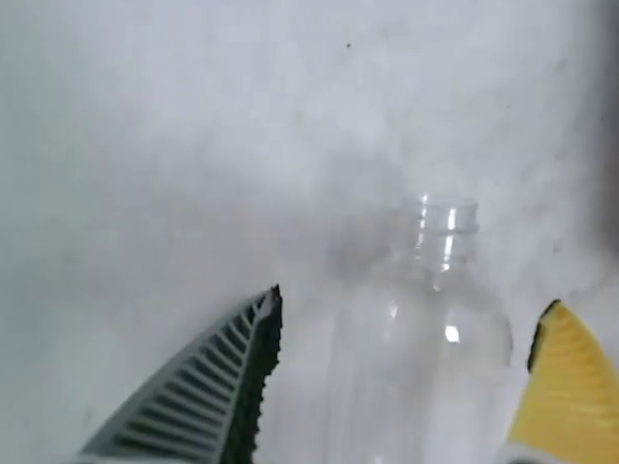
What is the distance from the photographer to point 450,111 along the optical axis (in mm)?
129

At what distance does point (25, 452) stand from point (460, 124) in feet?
0.535

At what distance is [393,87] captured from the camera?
129 millimetres

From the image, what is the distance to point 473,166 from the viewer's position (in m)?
0.130

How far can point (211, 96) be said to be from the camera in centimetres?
13.2

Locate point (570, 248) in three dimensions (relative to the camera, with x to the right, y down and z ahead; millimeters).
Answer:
(72, 5, 132)

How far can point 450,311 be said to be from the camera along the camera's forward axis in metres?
0.136

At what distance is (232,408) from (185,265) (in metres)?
0.056

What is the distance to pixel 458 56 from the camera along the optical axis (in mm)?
126

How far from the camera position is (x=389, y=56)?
128mm

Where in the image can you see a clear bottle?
(418, 380)

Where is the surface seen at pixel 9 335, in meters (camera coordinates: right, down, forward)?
(-0.089, 0.031, 0.147)

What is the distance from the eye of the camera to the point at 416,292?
136 millimetres

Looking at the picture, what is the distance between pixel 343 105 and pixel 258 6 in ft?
0.111

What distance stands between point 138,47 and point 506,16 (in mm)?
98
